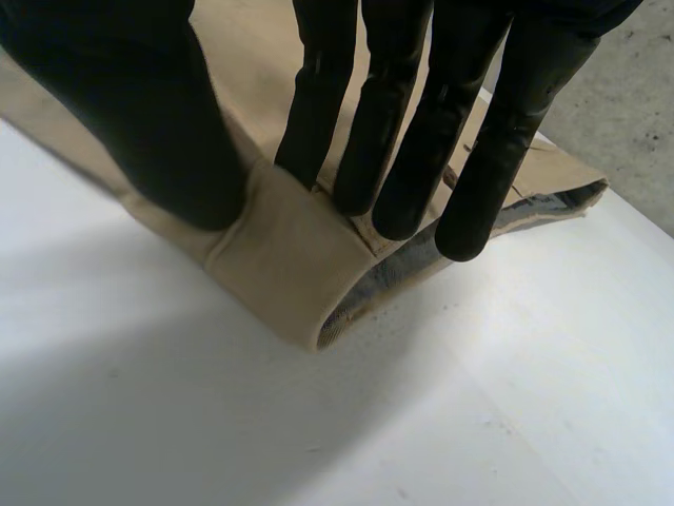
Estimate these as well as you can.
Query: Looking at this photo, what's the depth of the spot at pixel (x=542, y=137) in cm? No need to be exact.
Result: 60 centimetres from the camera.
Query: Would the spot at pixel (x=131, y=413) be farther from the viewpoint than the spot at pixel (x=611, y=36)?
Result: no
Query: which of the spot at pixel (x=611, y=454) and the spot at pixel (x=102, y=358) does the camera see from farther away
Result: The spot at pixel (x=611, y=454) is farther.
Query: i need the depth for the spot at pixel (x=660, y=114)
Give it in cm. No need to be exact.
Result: Close to 52 centimetres.
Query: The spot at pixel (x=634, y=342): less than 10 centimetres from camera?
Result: no
